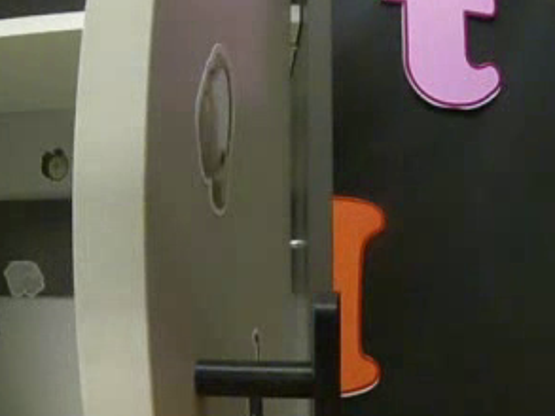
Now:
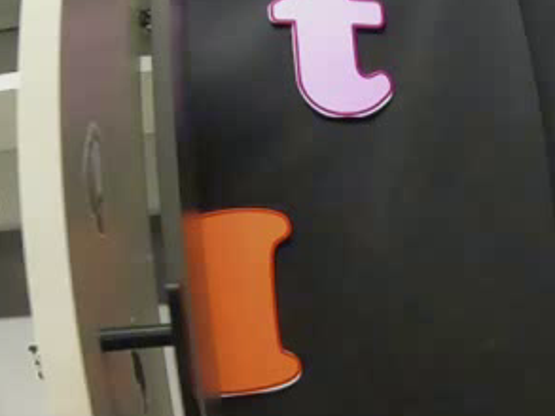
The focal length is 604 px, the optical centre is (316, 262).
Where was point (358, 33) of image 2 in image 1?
[470, 20]
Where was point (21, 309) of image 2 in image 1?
[68, 288]
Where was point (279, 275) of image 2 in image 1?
[367, 272]
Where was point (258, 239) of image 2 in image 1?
[348, 232]
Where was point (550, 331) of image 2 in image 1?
out of view
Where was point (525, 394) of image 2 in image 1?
out of view
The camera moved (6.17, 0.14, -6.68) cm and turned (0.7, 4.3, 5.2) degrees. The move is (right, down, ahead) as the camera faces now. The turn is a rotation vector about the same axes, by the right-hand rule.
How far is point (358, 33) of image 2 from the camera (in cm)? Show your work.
In image 1: (470, 20)
Lens distortion: too large to triangulate
Estimated depth ~ 91.2 cm
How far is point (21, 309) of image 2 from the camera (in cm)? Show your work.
In image 1: (68, 288)
Lens distortion: too large to triangulate
Estimated depth ~ 67.4 cm
